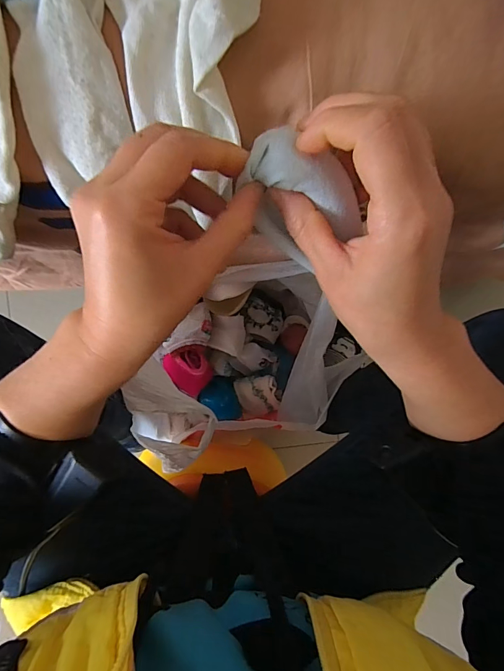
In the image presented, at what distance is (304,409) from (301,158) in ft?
1.413

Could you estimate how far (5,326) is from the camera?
322 mm

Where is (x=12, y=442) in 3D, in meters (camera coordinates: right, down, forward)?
(-0.147, 0.066, 0.215)

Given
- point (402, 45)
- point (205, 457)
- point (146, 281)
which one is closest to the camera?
point (146, 281)

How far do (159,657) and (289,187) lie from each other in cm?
24.9

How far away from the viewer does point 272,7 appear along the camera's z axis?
0.230 meters

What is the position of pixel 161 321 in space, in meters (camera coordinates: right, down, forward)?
(-0.051, -0.007, 0.205)

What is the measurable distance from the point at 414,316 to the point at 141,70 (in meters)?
0.210

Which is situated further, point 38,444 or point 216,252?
point 38,444

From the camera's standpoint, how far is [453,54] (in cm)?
25.1

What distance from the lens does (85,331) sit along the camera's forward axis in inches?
8.24

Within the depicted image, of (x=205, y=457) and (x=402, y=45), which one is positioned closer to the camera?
(x=402, y=45)

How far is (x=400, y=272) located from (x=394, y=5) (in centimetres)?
17.7

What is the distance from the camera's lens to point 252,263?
42.2cm

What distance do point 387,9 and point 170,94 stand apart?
13.8 cm

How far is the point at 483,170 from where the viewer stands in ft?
0.949

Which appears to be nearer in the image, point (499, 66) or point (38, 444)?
point (38, 444)

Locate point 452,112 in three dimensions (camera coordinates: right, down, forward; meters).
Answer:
(0.132, -0.145, 0.263)

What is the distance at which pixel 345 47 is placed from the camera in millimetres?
243

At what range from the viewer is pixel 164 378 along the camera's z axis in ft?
1.346

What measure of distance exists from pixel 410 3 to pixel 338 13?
0.146ft

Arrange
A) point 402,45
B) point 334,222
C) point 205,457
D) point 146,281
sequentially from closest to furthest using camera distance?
1. point 146,281
2. point 334,222
3. point 402,45
4. point 205,457

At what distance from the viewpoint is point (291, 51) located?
238 millimetres
